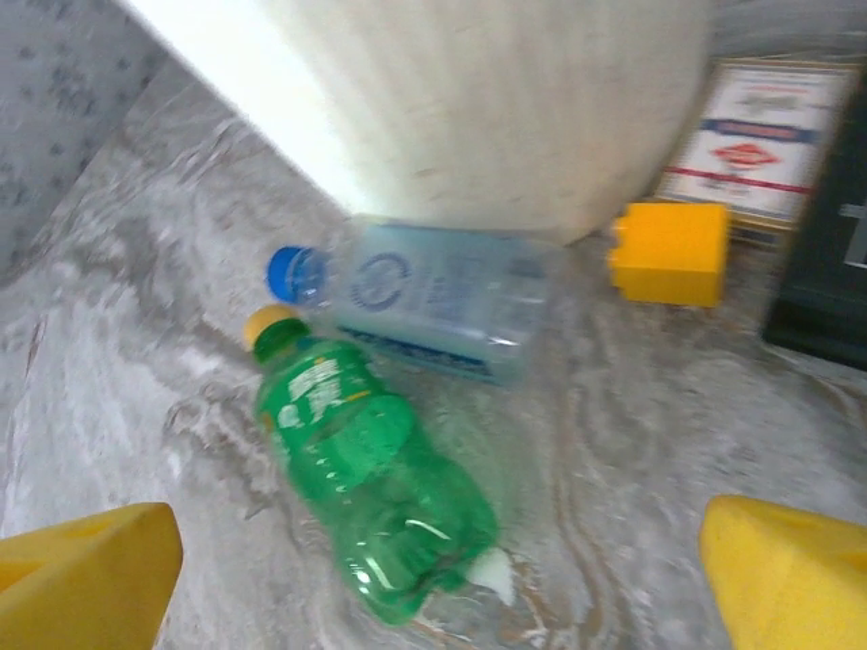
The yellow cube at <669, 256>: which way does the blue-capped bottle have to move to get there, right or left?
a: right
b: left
a
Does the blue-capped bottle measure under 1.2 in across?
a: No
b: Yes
a
